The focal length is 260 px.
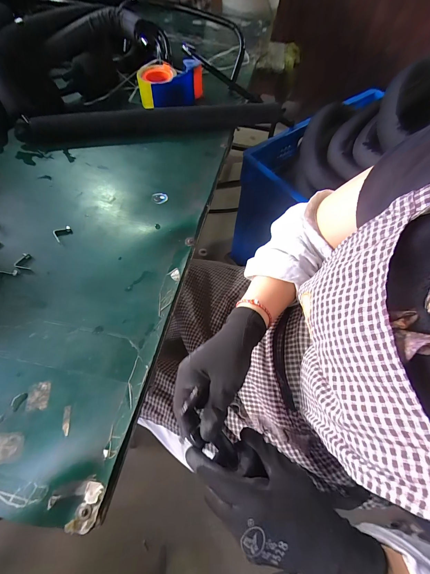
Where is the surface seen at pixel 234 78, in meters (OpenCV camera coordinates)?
(0.056, -0.588, 0.738)

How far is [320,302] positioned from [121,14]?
73.5 centimetres

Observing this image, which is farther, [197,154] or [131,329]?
[197,154]

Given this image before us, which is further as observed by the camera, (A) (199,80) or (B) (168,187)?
(A) (199,80)

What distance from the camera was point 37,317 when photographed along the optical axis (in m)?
0.389

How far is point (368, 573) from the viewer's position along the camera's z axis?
0.209 m

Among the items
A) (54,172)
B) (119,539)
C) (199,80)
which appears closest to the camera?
(54,172)

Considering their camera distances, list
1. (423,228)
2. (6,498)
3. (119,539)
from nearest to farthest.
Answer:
(423,228), (6,498), (119,539)

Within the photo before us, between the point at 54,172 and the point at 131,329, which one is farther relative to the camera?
the point at 54,172

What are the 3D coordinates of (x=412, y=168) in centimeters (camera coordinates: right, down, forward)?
(17.2, -10.3, 22.8)

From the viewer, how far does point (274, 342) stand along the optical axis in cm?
36.9

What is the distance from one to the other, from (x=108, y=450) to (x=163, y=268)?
10.42 inches

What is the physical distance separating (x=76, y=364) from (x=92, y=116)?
524 mm

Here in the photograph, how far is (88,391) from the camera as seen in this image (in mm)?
347

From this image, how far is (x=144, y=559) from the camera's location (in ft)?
2.576

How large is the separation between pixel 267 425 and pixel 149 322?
22.4cm

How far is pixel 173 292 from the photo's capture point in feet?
1.369

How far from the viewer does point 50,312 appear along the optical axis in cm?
39.4

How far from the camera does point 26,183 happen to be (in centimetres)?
52.5

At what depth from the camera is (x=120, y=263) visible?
1.459ft

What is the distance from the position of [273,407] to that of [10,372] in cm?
35.9

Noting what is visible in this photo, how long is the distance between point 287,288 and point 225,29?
1.019m

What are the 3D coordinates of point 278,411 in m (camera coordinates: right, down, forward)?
(0.085, 0.167, 0.350)
